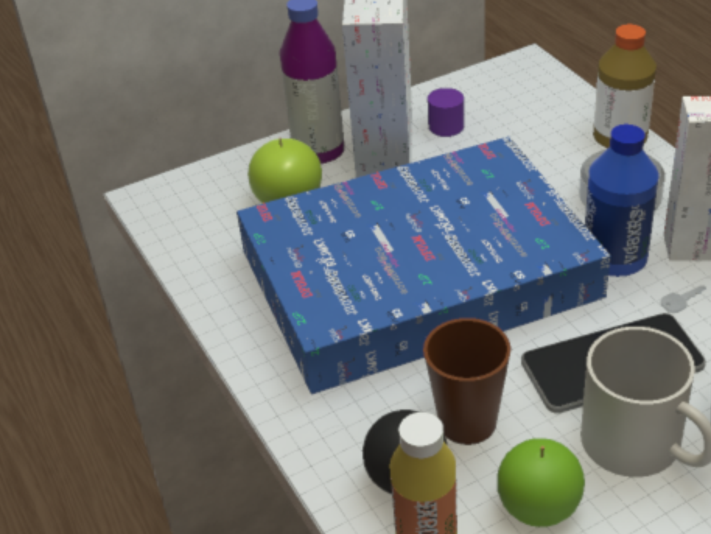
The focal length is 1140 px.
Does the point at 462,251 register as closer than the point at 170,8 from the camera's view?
Yes

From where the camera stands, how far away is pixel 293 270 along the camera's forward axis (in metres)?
1.025

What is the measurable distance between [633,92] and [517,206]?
0.677 feet

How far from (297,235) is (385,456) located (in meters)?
0.277

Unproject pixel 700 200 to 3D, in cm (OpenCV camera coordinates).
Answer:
(31.7, -6.1, 102.5)

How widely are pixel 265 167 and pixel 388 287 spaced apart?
0.212 meters

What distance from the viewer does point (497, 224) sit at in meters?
1.052

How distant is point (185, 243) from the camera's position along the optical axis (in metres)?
1.147

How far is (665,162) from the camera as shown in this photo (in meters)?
1.193

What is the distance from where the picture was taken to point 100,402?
2277 mm

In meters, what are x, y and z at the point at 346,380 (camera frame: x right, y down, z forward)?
(-0.008, 0.098, 0.986)

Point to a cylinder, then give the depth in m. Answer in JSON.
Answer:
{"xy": [445, 112], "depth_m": 1.234}

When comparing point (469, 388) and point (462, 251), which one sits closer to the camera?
point (469, 388)

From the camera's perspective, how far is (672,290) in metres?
1.046

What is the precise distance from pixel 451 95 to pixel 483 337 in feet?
1.352

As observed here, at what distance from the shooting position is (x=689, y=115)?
975 mm

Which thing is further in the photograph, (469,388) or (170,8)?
(170,8)

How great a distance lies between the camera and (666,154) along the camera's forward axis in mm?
1203
